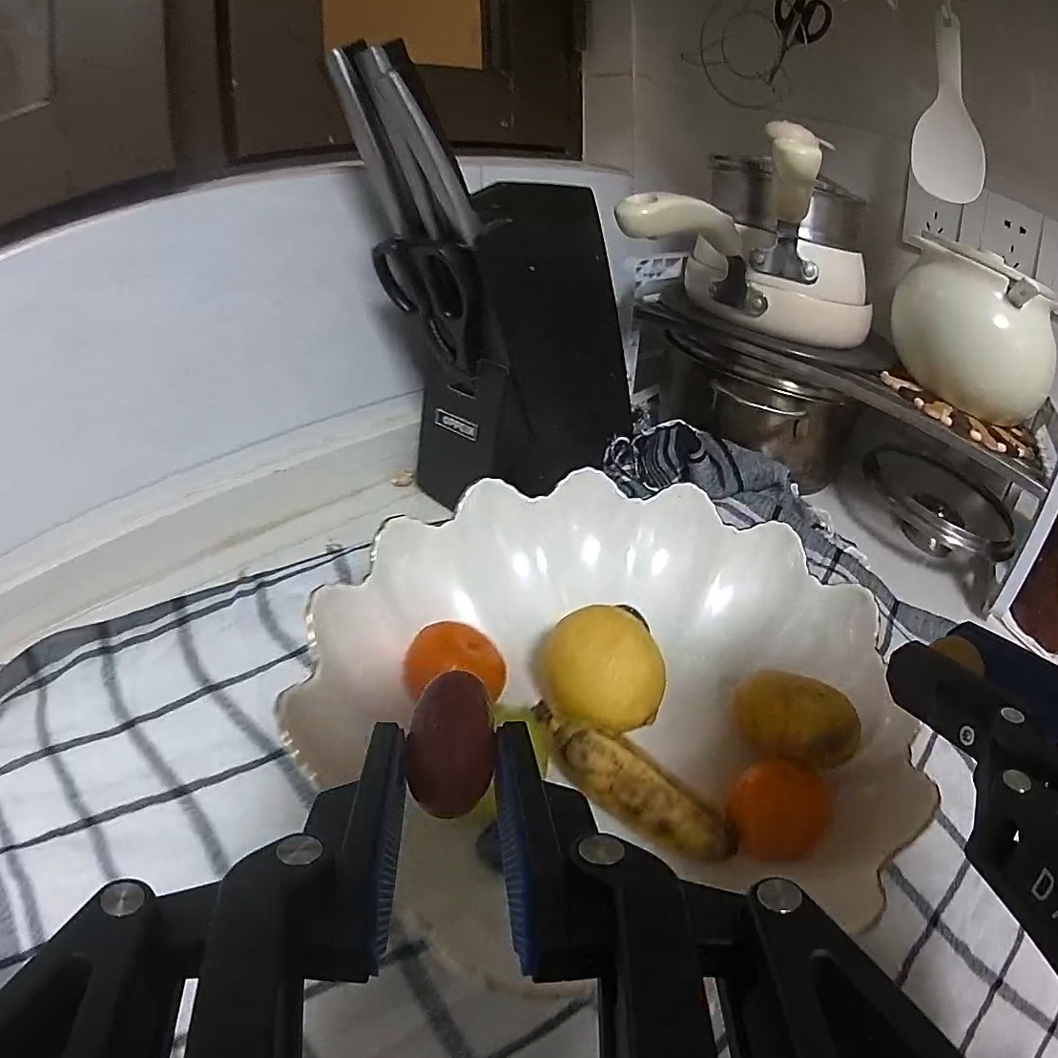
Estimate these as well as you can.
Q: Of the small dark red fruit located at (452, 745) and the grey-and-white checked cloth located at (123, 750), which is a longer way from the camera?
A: The grey-and-white checked cloth
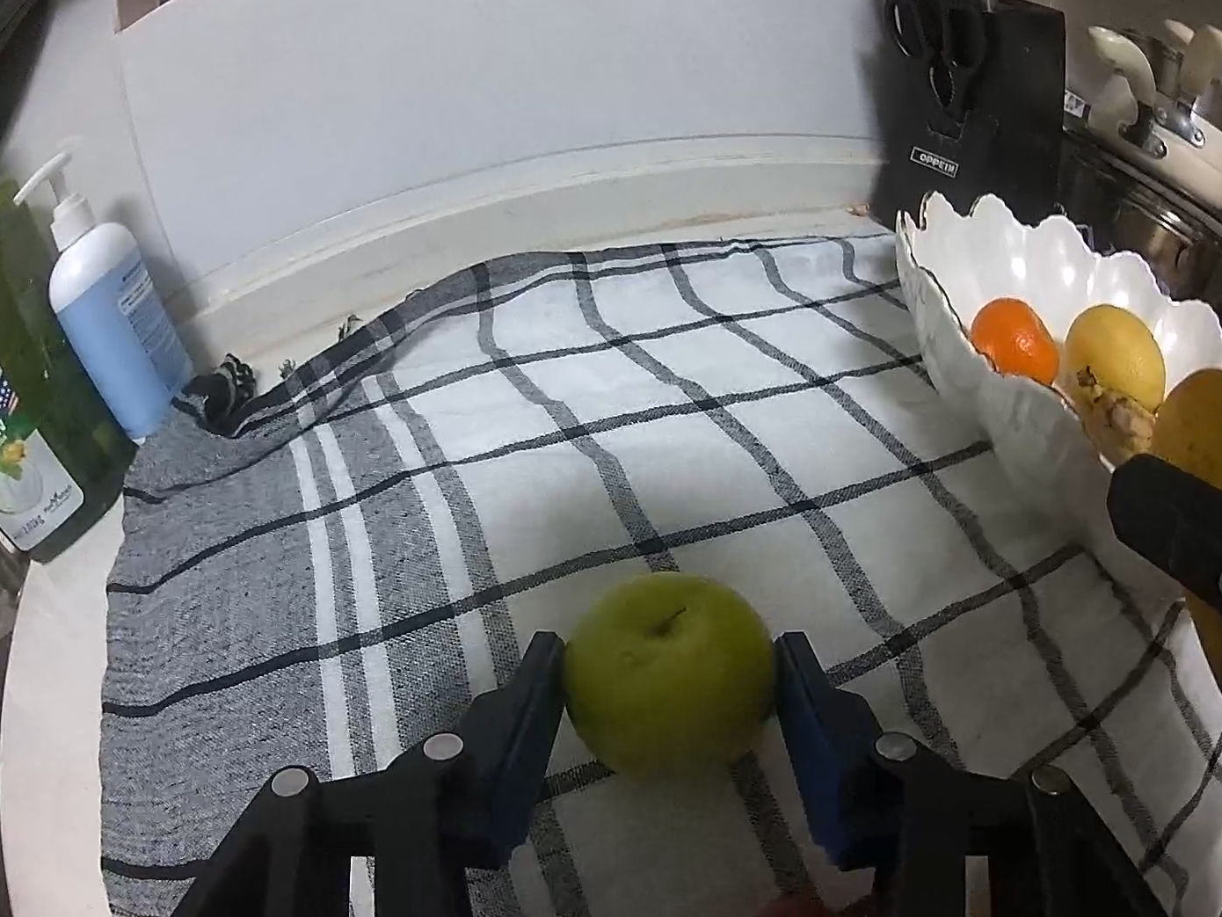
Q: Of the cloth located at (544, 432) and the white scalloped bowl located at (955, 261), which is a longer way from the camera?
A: The white scalloped bowl
